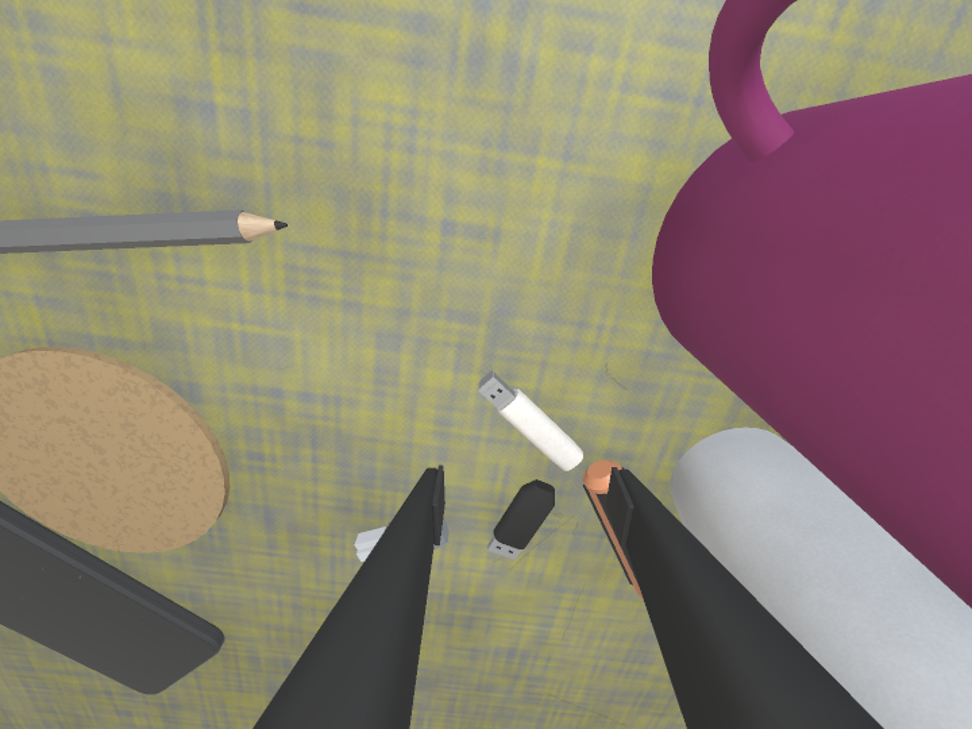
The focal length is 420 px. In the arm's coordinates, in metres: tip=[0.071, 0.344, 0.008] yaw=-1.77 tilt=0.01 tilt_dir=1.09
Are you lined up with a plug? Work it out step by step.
Plug: pixel (531, 421)
Spot straight below the gripper: (520, 431)
Gap right in the image ≈ 0.003 m
Gap up in the image ≈ 0.011 m
Image right, in the arm's axes = (cos(yaw), sin(yaw)) = (cos(-1.77), sin(-1.77)) = (-0.198, -0.980)
Image up, in the arm's axes = (-sin(yaw), cos(yaw)) = (0.980, -0.198)
Move = gap right × image right + gap up × image up = 0.003 × (-0.198, -0.980) + 0.011 × (0.980, -0.198) = (0.010, -0.005) m
New position = tip + move = (0.071, 0.344) + (0.010, -0.005) = (0.081, 0.339) m
Length of the move = √(0.010² + (-0.005)²) = 0.011 m
Lined up (within 0.02 m)? 0.011 < 0.02, so yes
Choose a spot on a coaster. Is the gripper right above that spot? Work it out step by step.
Coaster: pixel (107, 451)
Spot straight below the gripper: (520, 431)
Gap right in the image ≈ -0.169 m
Gap up in the image ≈ -0.010 m
Image right, in the arm's axes = (cos(yaw), sin(yaw)) = (cos(-1.77), sin(-1.77)) = (-0.198, -0.980)
Image up, in the arm's axes = (-sin(yaw), cos(yaw)) = (0.980, -0.198)
Move = gap right × image right + gap up × image up = -0.169 × (-0.198, -0.980) + (-0.010) × (0.980, -0.198) = (0.024, 0.168) m
New position = tip + move = (0.071, 0.344) + (0.024, 0.168) = (0.095, 0.512) m
Length of the move = √(0.024² + 0.168²) = 0.170 m
Lined up (within 0.02 m)? 0.170 ≥ 0.02, so no
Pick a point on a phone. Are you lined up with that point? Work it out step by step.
Phone: pixel (96, 610)
Spot straight below the gripper: (520, 431)
Gap right in the image ≈ -0.207 m
Gap up in the image ≈ -0.104 m
Image right, in the arm's axes = (cos(yaw), sin(yaw)) = (cos(-1.77), sin(-1.77)) = (-0.198, -0.980)
Image up, in the arm's axes = (-sin(yaw), cos(yaw)) = (0.980, -0.198)
Move = gap right × image right + gap up × image up = -0.207 × (-0.198, -0.980) + (-0.104) × (0.980, -0.198) = (-0.061, 0.223) m
New position = tip + move = (0.071, 0.344) + (-0.061, 0.223) = (0.010, 0.567) m
Length of the move = √((-0.061)² + 0.223²) = 0.231 m
Lined up (within 0.02 m)? 0.231 ≥ 0.02, so no
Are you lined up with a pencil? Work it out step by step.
Pencil: pixel (134, 231)
Spot straight below the gripper: (520, 431)
Gap right in the image ≈ -0.124 m
Gap up in the image ≈ 0.079 m
Image right, in the arm's axes = (cos(yaw), sin(yaw)) = (cos(-1.77), sin(-1.77)) = (-0.198, -0.980)
Image up, in the arm's axes = (-sin(yaw), cos(yaw)) = (0.980, -0.198)
Move = gap right × image right + gap up × image up = -0.124 × (-0.198, -0.980) + 0.079 × (0.980, -0.198) = (0.102, 0.106) m
New position = tip + move = (0.071, 0.344) + (0.102, 0.106) = (0.173, 0.450) m
Length of the move = √(0.102² + 0.106²) = 0.147 m
Lined up (within 0.02 m)? 0.147 ≥ 0.02, so no
